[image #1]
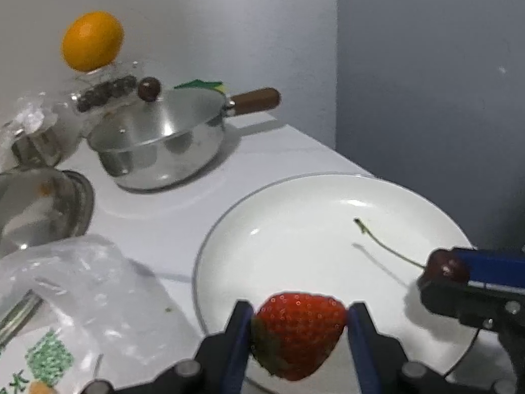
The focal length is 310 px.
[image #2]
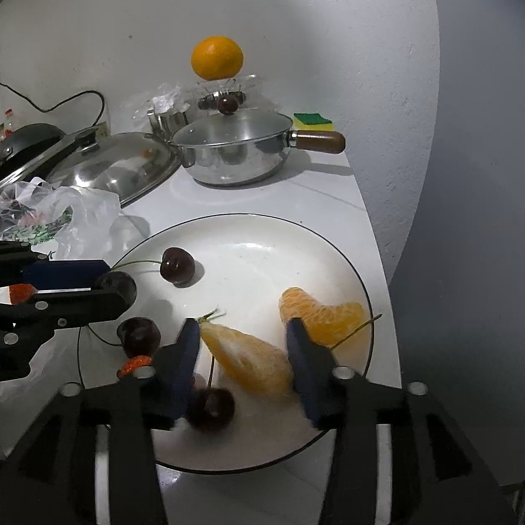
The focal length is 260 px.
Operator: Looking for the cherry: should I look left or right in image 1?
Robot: Right.
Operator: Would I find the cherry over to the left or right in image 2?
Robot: Left.
